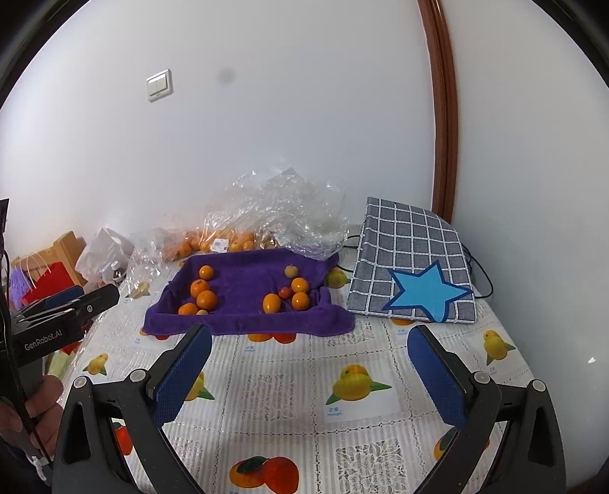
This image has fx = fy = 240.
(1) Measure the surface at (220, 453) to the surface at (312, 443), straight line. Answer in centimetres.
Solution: approximately 11.7 cm
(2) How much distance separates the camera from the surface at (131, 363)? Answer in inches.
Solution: approximately 12.3 in
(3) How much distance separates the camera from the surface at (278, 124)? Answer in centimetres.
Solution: approximately 57.6 cm
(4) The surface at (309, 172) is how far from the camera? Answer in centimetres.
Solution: approximately 64.2 cm
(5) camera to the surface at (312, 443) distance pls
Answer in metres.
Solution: approximately 0.210 m
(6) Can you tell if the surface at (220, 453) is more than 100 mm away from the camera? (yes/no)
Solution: yes
